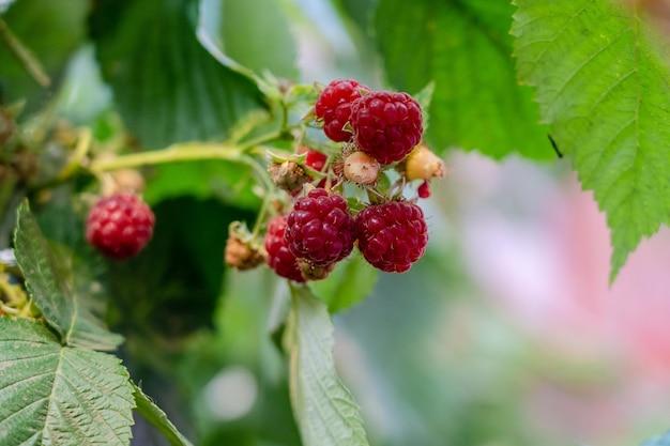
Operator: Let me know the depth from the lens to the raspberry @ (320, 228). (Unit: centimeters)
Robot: 35.9cm.
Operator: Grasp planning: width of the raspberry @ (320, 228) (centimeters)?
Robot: 1.6cm.
